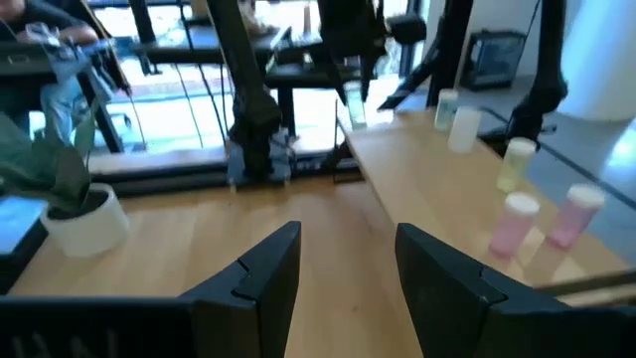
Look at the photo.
After spinning the image a half circle, would the pale yellow bottle at column 522, row 147 lie right or left of centre?
Answer:
left
Does a leftward nudge carry the white cap at column 586, row 194 away from the centre or toward the centre of the image?
Answer:
toward the centre
